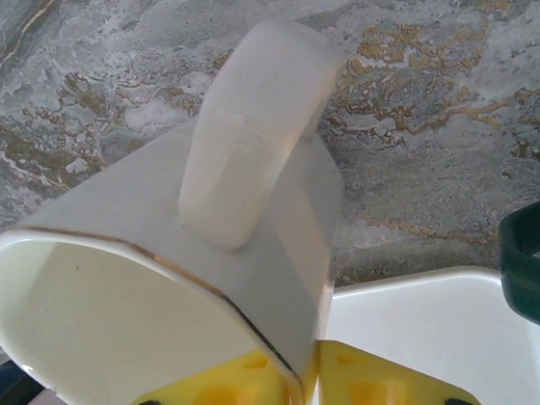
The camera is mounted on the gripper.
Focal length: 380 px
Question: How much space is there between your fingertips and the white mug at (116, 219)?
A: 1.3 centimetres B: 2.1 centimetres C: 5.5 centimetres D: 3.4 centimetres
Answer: C: 5.5 centimetres

